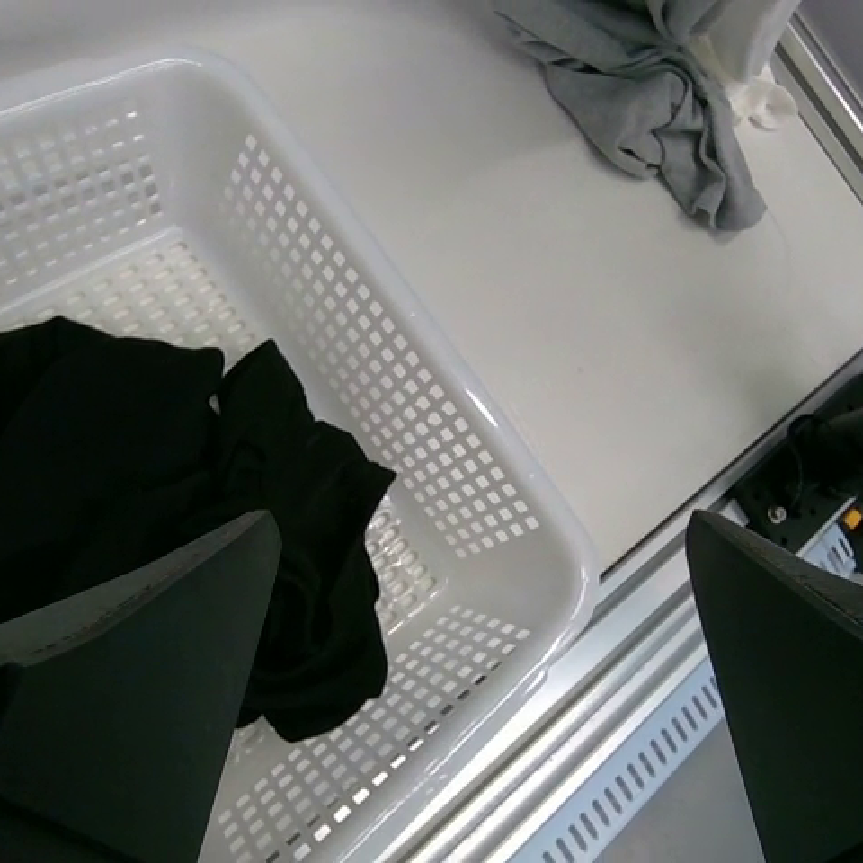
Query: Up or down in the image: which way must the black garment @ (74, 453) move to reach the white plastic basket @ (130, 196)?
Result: up
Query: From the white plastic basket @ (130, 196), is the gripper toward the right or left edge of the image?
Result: right
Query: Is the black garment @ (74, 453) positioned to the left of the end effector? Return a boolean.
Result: true
